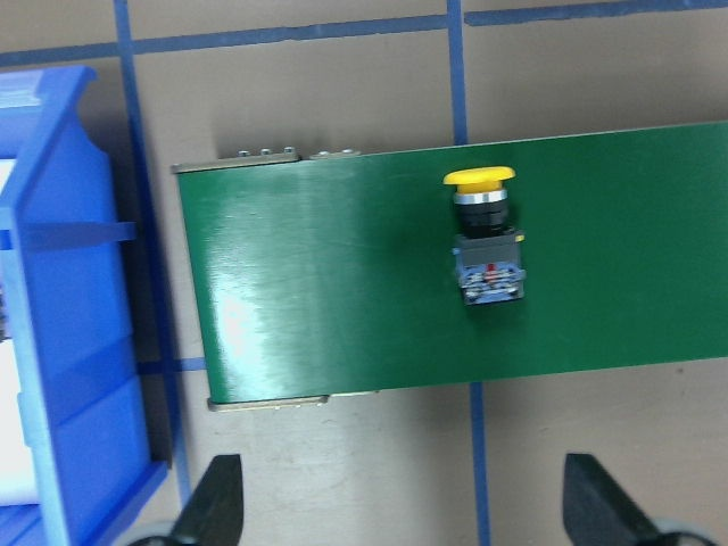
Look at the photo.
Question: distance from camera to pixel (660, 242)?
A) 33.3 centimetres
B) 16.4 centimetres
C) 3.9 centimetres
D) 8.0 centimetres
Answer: A

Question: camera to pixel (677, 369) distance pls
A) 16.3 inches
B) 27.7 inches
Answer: A

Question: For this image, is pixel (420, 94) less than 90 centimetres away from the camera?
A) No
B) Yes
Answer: B

